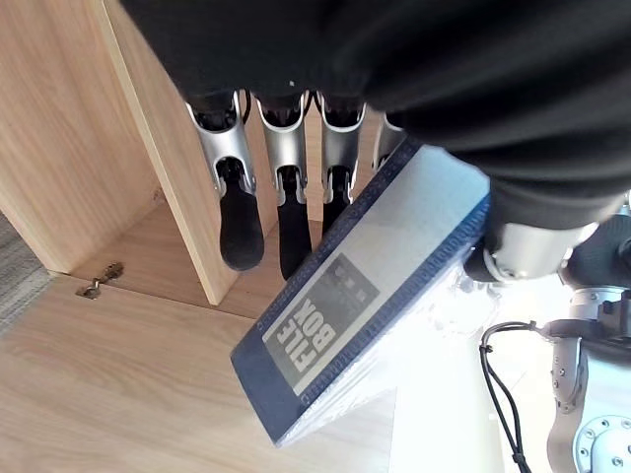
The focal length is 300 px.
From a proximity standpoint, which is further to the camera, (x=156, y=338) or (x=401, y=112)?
(x=156, y=338)

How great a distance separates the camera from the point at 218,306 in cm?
60.0

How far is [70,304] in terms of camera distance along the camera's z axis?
2.006 ft

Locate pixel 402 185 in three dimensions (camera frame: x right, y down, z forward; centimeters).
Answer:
(2.5, -1.9, 9.7)

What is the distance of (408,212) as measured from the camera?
0.093 m

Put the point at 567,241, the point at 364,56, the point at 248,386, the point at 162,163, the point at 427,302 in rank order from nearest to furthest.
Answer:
the point at 364,56 < the point at 567,241 < the point at 427,302 < the point at 248,386 < the point at 162,163

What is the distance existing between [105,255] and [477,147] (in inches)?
32.77

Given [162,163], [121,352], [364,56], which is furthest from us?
[121,352]

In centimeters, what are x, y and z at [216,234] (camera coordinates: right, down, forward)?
(-20.0, -2.1, 55.1)

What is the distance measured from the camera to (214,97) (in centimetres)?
8.2

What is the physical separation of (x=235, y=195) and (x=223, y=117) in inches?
1.18

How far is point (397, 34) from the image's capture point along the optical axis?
4.7 centimetres

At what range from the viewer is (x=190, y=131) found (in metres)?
0.448

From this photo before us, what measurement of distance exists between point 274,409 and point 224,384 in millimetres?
456

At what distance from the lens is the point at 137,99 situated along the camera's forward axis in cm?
36.0

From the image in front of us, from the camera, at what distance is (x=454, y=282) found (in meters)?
0.106

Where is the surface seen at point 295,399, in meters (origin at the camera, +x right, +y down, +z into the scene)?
(-0.011, 0.056, 0.109)

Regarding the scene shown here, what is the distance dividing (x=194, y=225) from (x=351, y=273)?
448mm

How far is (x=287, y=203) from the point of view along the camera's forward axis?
139mm

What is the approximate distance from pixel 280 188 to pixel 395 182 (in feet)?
0.203

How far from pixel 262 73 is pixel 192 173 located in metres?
0.457

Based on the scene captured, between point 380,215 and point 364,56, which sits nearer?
point 364,56
